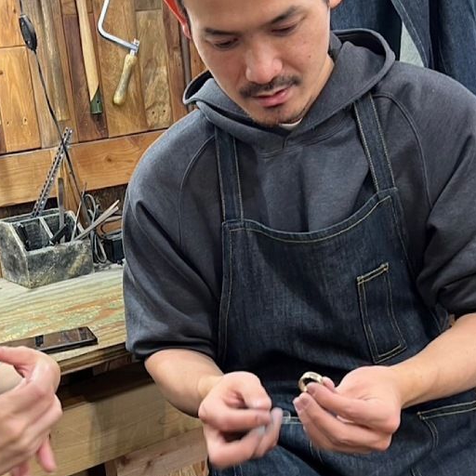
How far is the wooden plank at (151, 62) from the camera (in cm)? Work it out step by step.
Endpoints: (150, 10), (158, 128)
Actual size ≈ 35.4 cm
Size in pixels = √((158 − 150)² + (128 − 10)²) = 118 px
Focal length ≈ 720 px
Depth = focal length × actual size ÷ size in pixels = 720 × 35.4 ÷ 118 = 216.0 cm
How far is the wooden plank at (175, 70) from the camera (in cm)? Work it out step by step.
Endpoints: (164, 5), (174, 121)
Actual size ≈ 35.6 cm
Size in pixels = √((174 − 164)² + (121 − 5)²) = 116 px
Depth = focal length × actual size ÷ size in pixels = 720 × 35.6 ÷ 116 = 221.0 cm
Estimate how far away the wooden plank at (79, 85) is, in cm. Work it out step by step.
Endpoints: (75, 14), (93, 140)
Actual size ≈ 36.2 cm
Size in pixels = √((93 − 75)² + (140 − 14)²) = 127 px
Depth = focal length × actual size ÷ size in pixels = 720 × 36.2 ÷ 127 = 205.2 cm
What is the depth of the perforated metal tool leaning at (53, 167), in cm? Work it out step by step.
Endpoints: (71, 128), (35, 216)
Actual size ≈ 26.0 cm
Size in pixels = √((71 − 35)² + (216 − 128)²) = 95 px
Depth = focal length × actual size ÷ size in pixels = 720 × 26.0 ÷ 95 = 197.1 cm
